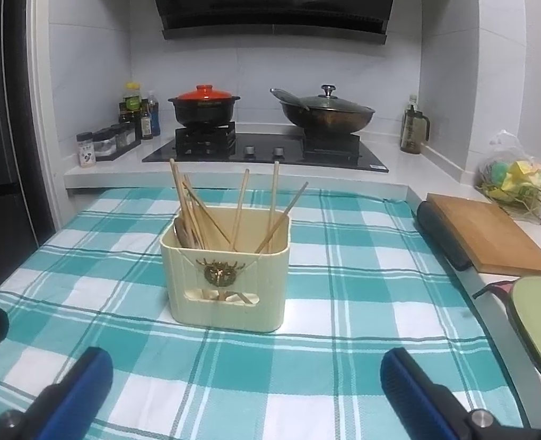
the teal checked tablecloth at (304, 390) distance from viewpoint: 13.2 in
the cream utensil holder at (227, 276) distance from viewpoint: 14.9 in
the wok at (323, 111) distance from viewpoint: 37.0 in
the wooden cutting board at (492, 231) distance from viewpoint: 21.9 in
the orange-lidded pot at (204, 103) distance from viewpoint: 39.6 in
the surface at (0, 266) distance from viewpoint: 38.9 in
